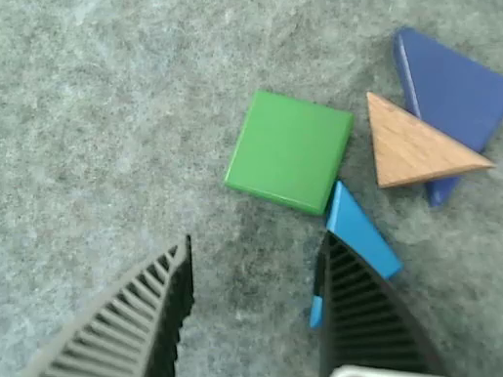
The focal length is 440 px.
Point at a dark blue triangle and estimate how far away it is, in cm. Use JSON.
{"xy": [455, 91], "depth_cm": 13.6}
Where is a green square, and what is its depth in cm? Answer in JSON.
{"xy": [289, 149], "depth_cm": 13.6}
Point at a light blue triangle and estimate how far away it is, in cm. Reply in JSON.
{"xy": [362, 237], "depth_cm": 12.8}
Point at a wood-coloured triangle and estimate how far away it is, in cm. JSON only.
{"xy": [411, 145], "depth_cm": 12.7}
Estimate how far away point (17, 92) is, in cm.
15.7
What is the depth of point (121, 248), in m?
0.14
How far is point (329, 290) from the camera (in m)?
0.10
